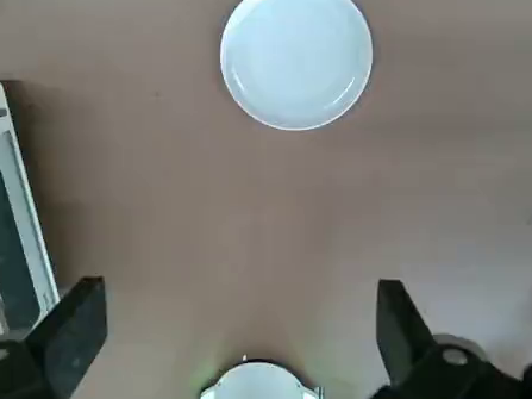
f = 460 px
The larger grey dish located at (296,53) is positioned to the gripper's right.
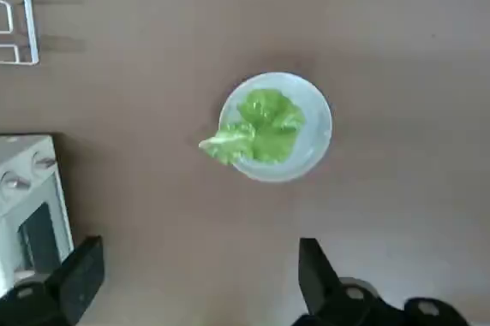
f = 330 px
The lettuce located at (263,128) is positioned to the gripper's right.
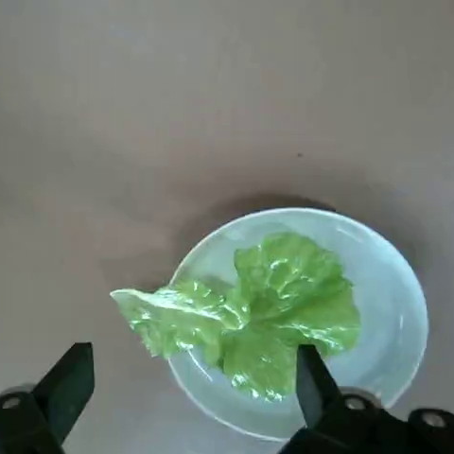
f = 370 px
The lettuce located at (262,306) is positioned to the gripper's right.
